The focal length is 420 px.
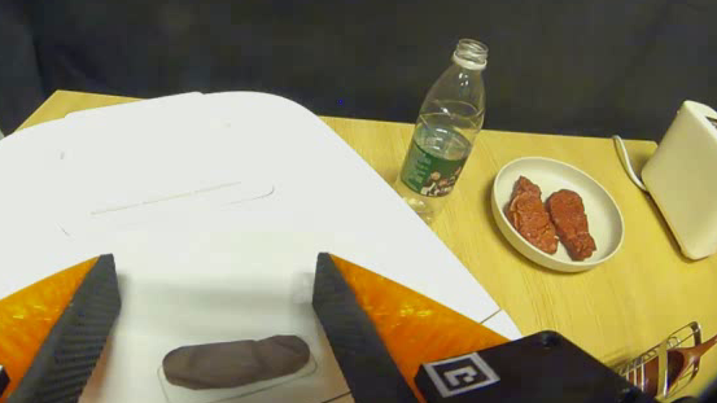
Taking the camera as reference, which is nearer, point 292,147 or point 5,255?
point 5,255

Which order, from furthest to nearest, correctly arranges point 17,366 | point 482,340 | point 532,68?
point 532,68, point 482,340, point 17,366

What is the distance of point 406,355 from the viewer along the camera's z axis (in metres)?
0.105

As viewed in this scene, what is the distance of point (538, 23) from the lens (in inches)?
21.22

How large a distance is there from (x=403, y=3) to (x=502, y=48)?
176 millimetres

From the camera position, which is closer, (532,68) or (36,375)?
(36,375)

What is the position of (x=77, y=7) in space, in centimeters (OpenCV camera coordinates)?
(-44.0, -34.6, 47.8)

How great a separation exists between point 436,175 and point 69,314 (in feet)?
1.173

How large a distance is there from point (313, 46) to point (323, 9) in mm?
65

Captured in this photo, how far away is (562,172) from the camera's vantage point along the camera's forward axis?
0.561 metres

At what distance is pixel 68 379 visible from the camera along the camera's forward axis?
86 millimetres

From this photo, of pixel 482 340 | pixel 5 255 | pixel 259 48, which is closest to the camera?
pixel 482 340

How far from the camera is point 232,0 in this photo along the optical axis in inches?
19.02

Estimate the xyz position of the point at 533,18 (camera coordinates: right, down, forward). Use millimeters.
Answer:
(286, -273, 533)

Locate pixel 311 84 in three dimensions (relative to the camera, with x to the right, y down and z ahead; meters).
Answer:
(-0.067, -0.199, 0.603)

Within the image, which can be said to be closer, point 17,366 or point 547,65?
point 17,366

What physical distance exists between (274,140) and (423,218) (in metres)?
0.264

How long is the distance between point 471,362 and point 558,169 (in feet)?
1.786

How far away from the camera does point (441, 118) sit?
0.371 metres

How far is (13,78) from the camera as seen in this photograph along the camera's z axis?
620 mm

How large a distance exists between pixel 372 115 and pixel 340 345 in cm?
56.4

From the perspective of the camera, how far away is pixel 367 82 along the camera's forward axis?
602 millimetres

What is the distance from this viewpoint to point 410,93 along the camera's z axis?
2.037 feet
